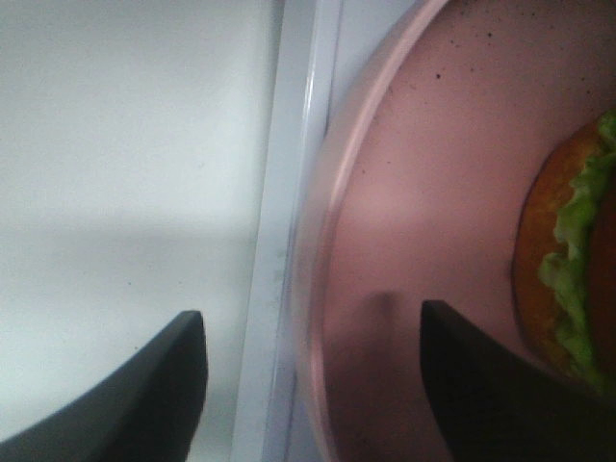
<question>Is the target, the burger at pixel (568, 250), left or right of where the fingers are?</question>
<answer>I'm going with right.</answer>
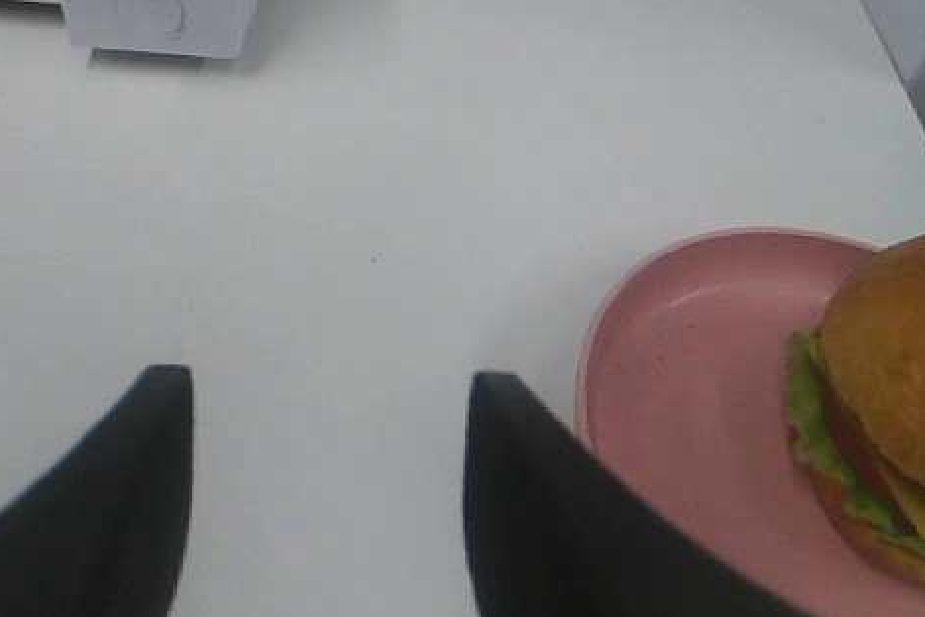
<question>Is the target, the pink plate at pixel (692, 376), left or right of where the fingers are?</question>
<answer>I'm going with right.</answer>
